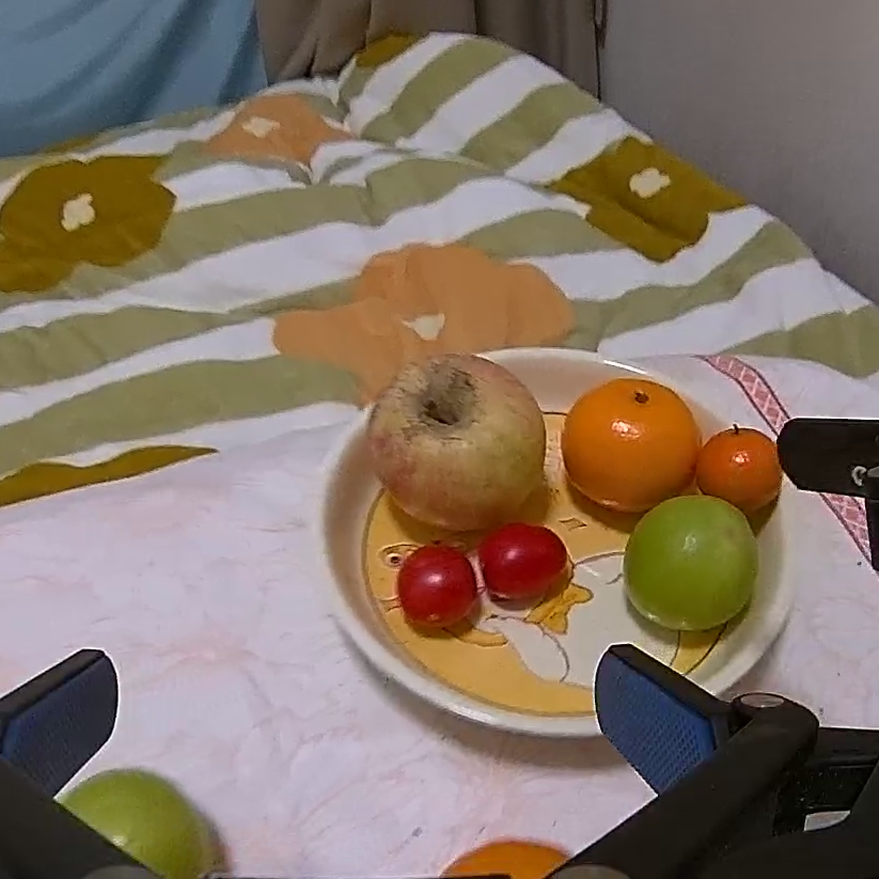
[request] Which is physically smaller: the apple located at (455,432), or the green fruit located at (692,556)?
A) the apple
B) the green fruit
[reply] B
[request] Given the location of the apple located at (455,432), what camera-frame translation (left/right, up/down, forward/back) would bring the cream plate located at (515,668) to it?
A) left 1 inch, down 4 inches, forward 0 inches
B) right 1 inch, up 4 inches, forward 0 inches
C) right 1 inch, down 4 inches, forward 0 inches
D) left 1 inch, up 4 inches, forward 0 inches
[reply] D
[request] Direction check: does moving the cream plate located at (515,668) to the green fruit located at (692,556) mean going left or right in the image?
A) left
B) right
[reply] B
